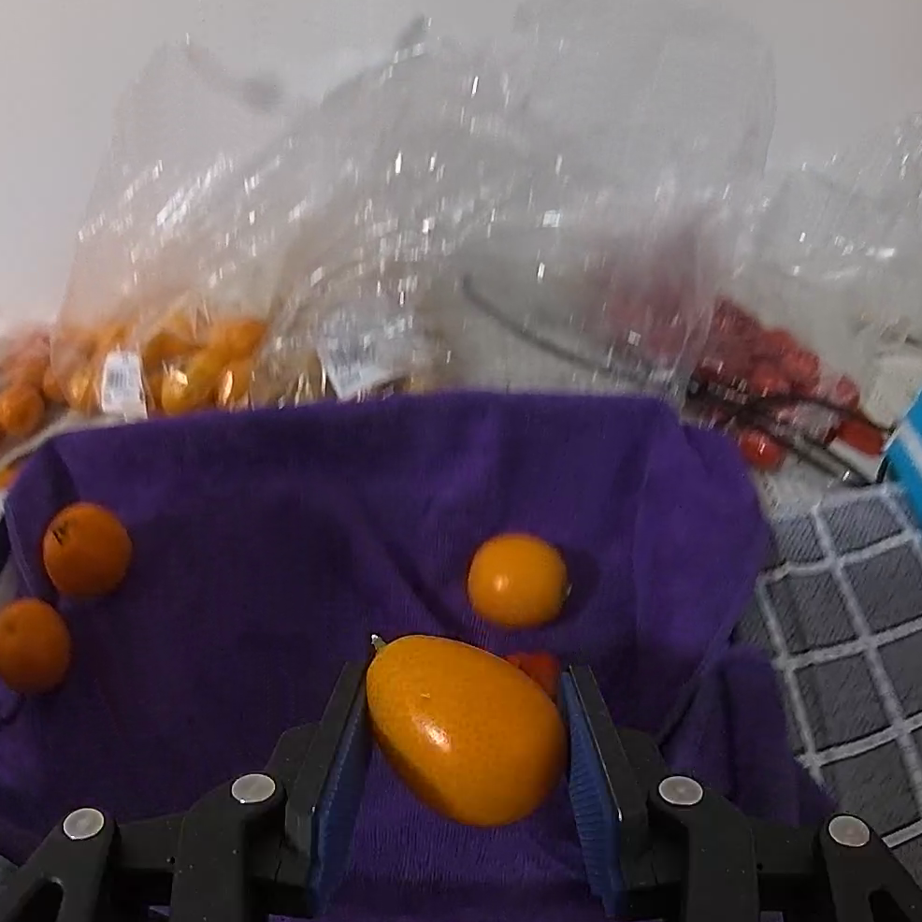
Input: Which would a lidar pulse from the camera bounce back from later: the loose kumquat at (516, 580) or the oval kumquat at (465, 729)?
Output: the loose kumquat
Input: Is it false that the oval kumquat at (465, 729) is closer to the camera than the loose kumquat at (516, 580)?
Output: no
